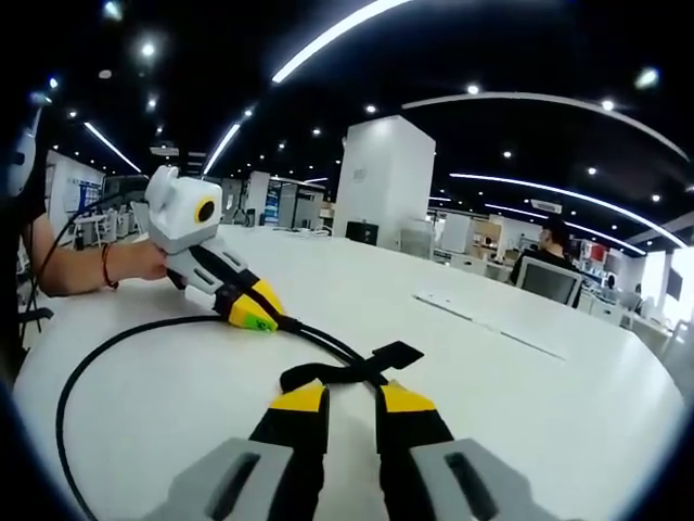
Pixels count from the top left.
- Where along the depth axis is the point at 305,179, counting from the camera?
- 17 ft.
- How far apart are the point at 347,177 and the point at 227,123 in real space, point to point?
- 9 ft.
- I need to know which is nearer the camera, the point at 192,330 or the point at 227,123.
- The point at 192,330.
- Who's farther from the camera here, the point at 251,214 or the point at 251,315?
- The point at 251,214.
